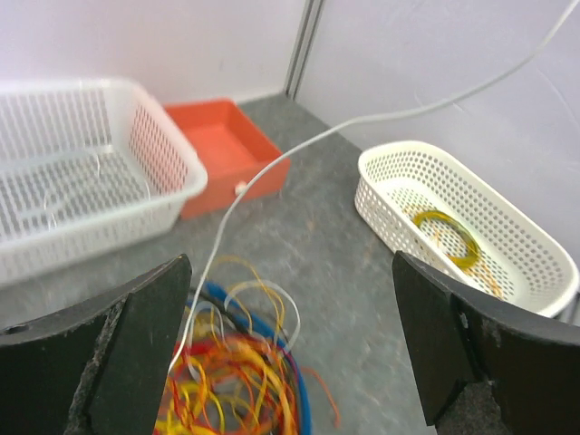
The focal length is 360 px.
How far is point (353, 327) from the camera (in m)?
0.46
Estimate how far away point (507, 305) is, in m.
0.09
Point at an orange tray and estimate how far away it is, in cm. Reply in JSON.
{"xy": [232, 149], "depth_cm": 64.9}
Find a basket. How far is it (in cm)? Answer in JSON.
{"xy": [410, 177], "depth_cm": 70.8}
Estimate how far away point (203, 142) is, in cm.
63.9
